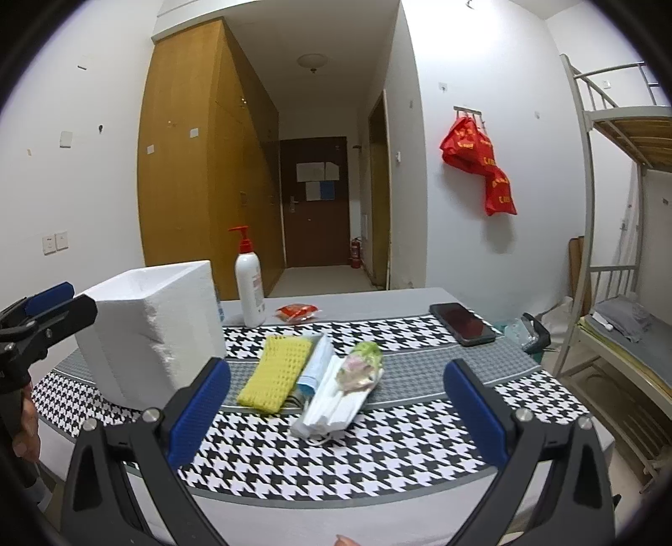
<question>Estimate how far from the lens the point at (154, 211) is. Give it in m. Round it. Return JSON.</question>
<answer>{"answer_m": 1.3}</answer>
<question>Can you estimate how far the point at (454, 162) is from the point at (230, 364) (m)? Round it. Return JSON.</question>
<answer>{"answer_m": 1.4}</answer>
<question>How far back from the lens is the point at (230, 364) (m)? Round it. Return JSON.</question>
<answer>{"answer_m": 0.4}</answer>
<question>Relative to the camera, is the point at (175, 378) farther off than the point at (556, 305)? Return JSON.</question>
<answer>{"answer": false}</answer>
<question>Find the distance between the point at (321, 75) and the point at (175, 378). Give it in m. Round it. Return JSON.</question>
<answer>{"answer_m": 3.2}</answer>
